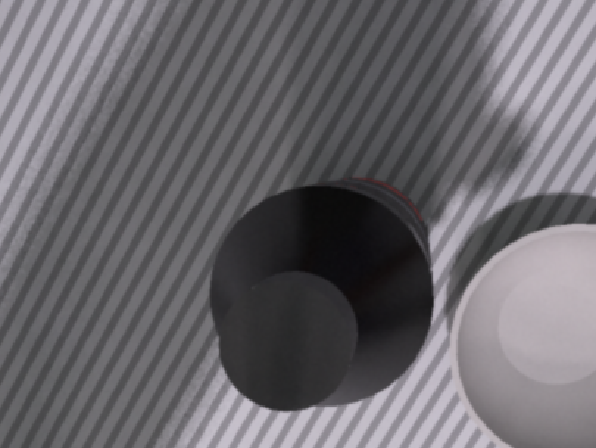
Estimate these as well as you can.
more distant: point (530, 93) or the bottle at (305, 314): point (530, 93)
the bowl at (577, 347) or point (340, 205) in front: point (340, 205)
point (184, 155) z-depth: 12.5 in
depth to point (527, 342): 11.3 in
